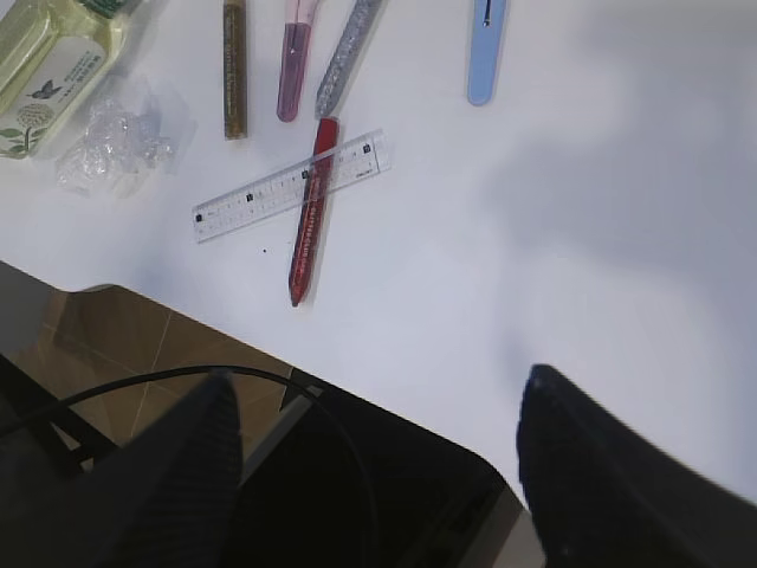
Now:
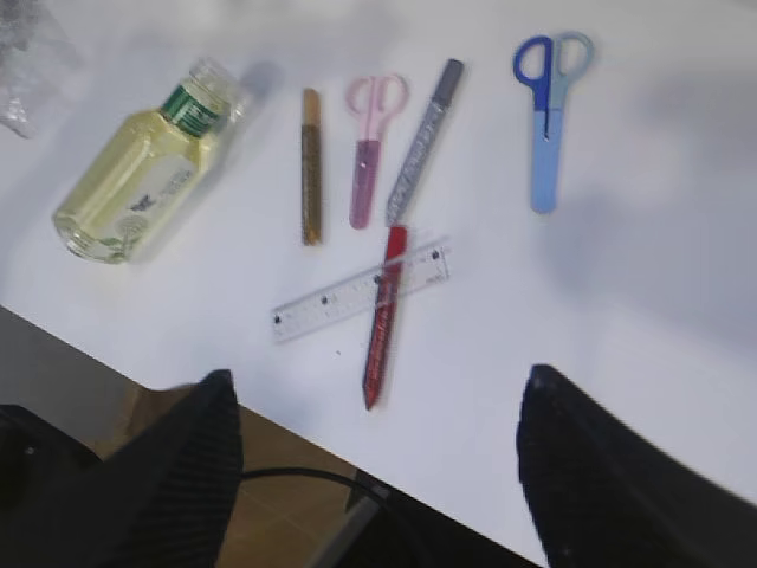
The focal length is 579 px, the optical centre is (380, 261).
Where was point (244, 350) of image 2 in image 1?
[164, 250]
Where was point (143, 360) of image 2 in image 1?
[54, 261]
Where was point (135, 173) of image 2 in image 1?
[34, 51]
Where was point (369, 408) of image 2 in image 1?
[296, 304]
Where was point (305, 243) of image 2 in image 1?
[229, 136]
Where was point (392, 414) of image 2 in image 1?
[319, 310]
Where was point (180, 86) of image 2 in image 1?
out of view
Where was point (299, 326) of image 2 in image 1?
[223, 224]
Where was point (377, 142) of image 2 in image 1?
[307, 25]
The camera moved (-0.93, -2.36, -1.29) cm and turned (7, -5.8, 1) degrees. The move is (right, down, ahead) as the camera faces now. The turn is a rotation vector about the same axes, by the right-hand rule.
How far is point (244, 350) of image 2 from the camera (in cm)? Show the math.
In image 1: (164, 250)
Lens distortion: small
Corrected for the turn = (164, 250) rotated by (-7, 5.8, -1) degrees = (228, 323)
Shift in y = 323 - 350 = -27 px
Pixels from centre = 323 - 261 = 62 px
Depth = (focal length * move down - pixels from centre * move ahead) / shift = (579 * (-2.36) - 62 * (-1.29)) / (-27) = (-1366.44 - (-79.98)) / (-27) = -1286.46 / (-27) = 47.6 cm
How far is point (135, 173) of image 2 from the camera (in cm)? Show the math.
In image 1: (34, 51)
Lens distortion: small
Corrected for the turn = (34, 51) rotated by (-7, 5.8, -1) degrees = (117, 142)
Shift in y = 142 - 173 = -31 px
Pixels from centre = 142 - 261 = -119 px
Depth = (focal length * move down - pixels from centre * move ahead) / shift = (579 * (-2.36) - (-119) * (-1.29)) / (-31) = (-1366.44 - 153.51) / (-31) = -1519.95 / (-31) = 49.0 cm
